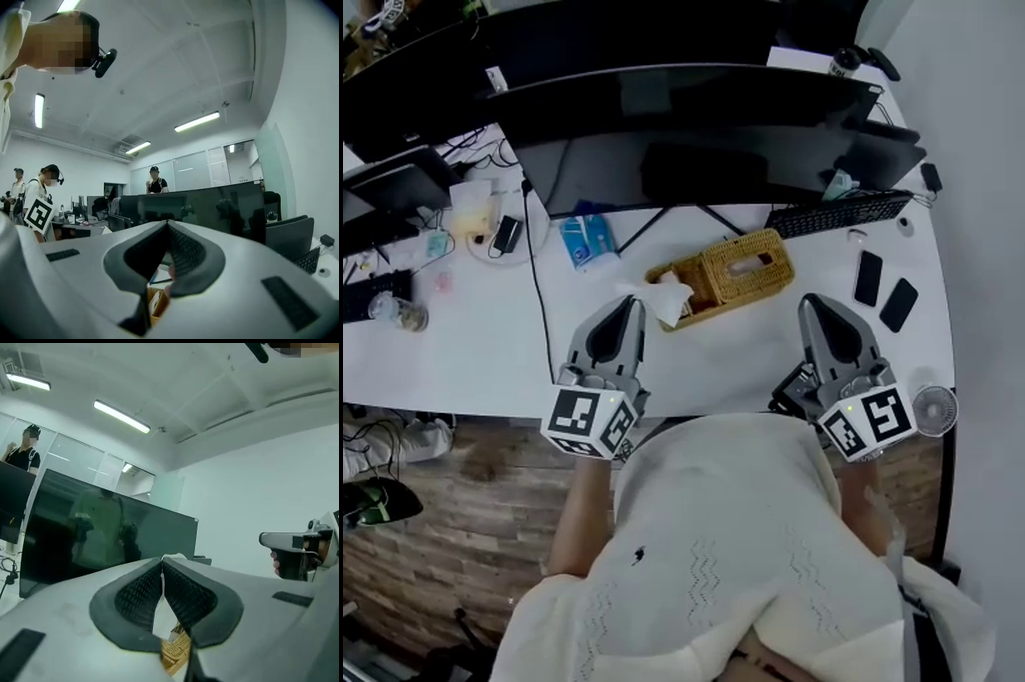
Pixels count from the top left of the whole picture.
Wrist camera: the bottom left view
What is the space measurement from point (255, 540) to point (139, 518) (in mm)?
1477

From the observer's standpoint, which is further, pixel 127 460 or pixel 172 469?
pixel 172 469

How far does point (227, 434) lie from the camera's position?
2.139 metres

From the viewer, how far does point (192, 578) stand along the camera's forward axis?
0.264 feet

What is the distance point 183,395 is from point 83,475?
2.663m

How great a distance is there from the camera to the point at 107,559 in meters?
0.338

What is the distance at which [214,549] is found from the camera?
1.709 meters

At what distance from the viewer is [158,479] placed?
9.972ft

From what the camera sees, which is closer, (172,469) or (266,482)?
(266,482)

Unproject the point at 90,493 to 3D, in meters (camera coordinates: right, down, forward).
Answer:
(-0.225, -0.052, 0.311)

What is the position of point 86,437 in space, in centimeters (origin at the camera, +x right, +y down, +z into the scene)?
(-178.4, -158.8, 204.4)

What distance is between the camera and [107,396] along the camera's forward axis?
6.275 ft

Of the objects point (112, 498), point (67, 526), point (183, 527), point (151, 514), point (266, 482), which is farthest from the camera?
point (266, 482)

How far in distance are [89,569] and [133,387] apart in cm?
284.6

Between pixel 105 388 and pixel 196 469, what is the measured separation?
2714 mm

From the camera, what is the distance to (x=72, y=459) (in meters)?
1.965

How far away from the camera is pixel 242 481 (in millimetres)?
1619

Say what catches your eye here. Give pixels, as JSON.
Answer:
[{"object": "wicker box", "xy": [177, 649]}]
